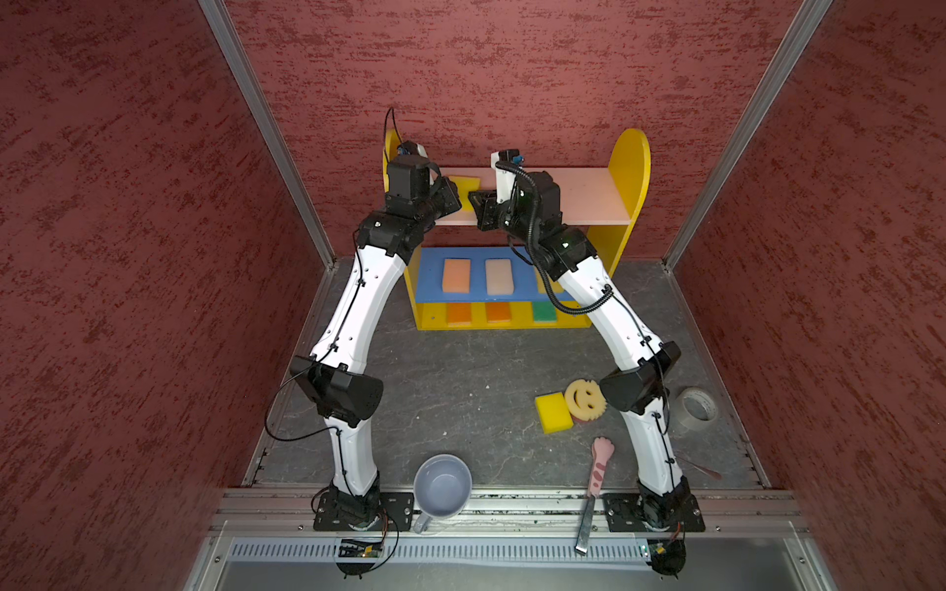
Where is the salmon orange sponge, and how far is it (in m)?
(457, 273), 0.972 m
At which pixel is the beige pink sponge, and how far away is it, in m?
(500, 280), 0.975 m
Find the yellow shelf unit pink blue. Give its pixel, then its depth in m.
(451, 287), 0.947 m
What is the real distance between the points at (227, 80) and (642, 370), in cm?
102.6
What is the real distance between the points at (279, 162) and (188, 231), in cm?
37.0
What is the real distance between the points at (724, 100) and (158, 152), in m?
1.20
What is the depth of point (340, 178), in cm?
103.6
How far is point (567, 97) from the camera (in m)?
0.85
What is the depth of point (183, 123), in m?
0.67
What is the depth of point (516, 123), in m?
0.90
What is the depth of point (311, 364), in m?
0.48
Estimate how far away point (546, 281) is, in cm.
56.6
